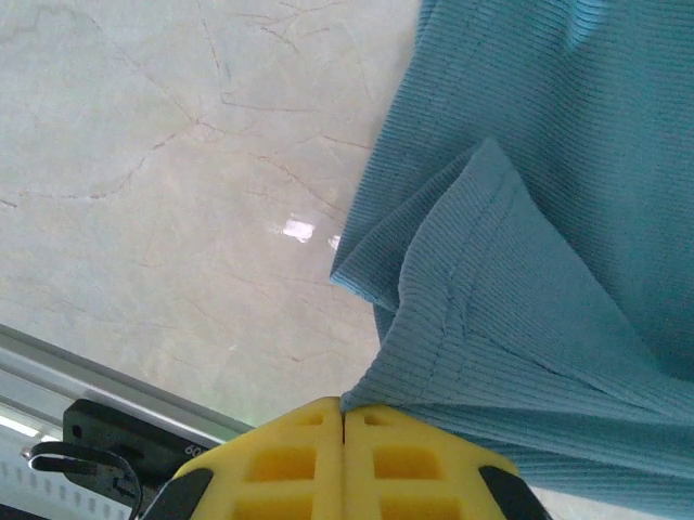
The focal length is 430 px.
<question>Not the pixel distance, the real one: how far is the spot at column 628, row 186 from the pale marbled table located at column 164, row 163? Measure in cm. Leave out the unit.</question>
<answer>17.2</answer>
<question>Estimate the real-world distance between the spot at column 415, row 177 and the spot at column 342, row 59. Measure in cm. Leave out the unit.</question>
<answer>4.7</answer>
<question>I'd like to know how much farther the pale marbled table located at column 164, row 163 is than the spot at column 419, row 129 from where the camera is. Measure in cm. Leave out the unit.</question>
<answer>2.8</answer>
